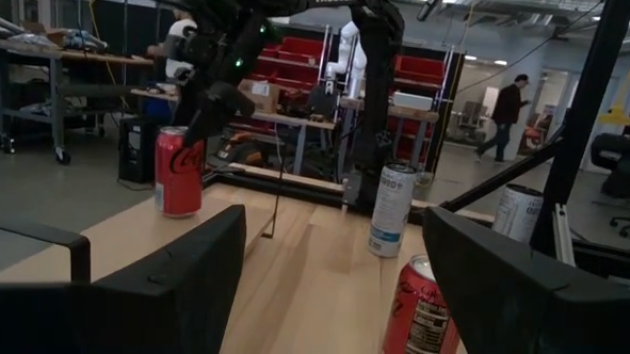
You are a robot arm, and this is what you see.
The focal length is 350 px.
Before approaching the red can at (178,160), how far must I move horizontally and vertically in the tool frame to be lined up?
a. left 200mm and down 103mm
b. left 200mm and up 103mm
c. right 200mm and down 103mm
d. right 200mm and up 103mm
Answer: a. left 200mm and down 103mm
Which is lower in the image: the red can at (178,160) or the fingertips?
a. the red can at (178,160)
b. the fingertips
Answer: b. the fingertips
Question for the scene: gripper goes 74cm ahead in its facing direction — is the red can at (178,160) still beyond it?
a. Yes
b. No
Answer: b. No
